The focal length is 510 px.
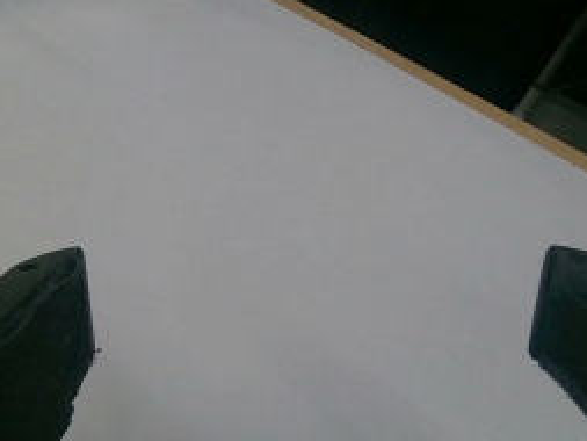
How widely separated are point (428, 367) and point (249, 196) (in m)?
0.112

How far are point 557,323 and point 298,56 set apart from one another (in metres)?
0.344

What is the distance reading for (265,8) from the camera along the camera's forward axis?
0.467m

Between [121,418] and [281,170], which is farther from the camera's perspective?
[281,170]

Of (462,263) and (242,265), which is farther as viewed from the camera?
(462,263)

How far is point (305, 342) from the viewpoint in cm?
18.8

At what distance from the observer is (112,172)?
0.743 ft

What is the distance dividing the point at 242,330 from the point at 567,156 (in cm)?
38.8

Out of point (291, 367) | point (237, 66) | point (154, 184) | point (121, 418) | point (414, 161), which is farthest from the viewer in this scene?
point (237, 66)

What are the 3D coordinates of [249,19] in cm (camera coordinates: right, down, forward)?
(-3.8, -17.1, 43.4)

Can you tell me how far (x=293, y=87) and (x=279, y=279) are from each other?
18.8cm

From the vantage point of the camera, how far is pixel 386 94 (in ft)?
1.295

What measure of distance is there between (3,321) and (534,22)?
6.042 feet

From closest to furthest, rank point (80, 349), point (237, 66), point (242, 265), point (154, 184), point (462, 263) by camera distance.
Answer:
point (80, 349) → point (242, 265) → point (154, 184) → point (462, 263) → point (237, 66)

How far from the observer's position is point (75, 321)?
84mm

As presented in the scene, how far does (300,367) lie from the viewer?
17.8 centimetres

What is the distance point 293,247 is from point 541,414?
118 mm

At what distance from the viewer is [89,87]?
0.276 m

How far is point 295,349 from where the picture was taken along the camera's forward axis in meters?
0.184

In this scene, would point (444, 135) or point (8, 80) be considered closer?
point (8, 80)

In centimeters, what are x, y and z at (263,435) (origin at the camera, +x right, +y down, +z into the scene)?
(-1.0, 6.7, 15.5)

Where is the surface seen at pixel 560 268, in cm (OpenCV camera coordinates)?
(4.7, 0.9, 9.2)

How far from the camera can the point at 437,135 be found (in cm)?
36.5
